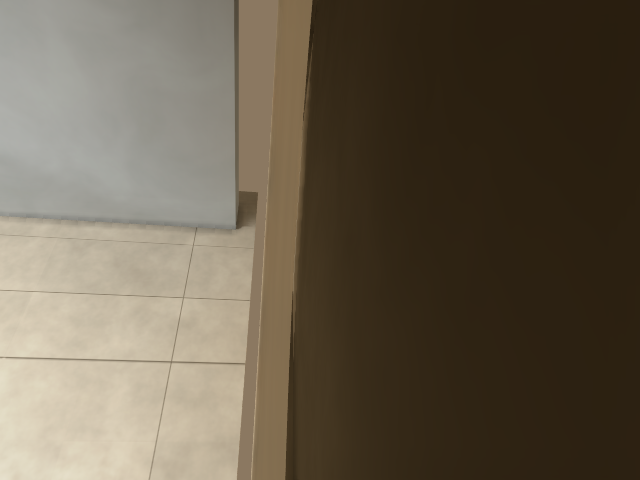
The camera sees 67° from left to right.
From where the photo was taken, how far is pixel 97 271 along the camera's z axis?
2224mm

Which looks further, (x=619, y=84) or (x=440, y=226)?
(x=440, y=226)

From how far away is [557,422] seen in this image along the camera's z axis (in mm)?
242

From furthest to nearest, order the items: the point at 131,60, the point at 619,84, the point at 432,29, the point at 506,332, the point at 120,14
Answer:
the point at 131,60, the point at 120,14, the point at 432,29, the point at 506,332, the point at 619,84

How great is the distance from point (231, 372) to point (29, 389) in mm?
753

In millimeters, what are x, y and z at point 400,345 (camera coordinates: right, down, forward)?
(86, 113, 516)

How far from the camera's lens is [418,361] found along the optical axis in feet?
1.495

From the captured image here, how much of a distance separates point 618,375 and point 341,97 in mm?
939

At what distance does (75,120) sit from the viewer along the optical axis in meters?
1.988

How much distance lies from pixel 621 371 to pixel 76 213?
8.384 feet

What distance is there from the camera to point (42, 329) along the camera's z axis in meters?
1.997

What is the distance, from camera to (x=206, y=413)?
1.848 metres

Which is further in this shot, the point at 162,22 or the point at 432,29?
the point at 162,22

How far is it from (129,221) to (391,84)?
82.59 inches

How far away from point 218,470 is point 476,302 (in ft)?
5.413

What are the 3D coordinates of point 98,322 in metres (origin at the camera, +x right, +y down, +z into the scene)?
(-0.942, 0.351, 2.050)

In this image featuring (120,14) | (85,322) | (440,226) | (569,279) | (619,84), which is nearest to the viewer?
(619,84)

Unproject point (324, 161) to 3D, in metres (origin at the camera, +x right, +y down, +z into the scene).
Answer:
(0.012, -0.214, 1.315)

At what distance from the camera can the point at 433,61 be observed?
462mm

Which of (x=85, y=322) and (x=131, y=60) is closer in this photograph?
(x=131, y=60)

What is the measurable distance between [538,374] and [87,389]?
1.953 metres

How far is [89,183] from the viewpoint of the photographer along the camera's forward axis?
2.239 meters

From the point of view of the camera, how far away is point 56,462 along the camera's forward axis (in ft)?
5.480
